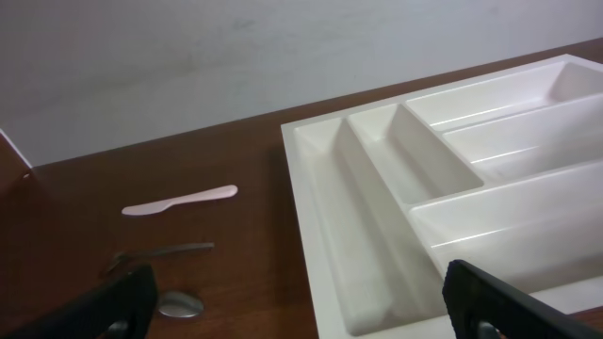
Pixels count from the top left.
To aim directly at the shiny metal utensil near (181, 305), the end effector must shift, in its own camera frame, down.
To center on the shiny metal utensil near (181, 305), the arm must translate left.
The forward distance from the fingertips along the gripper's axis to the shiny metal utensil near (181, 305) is 12.5 centimetres.
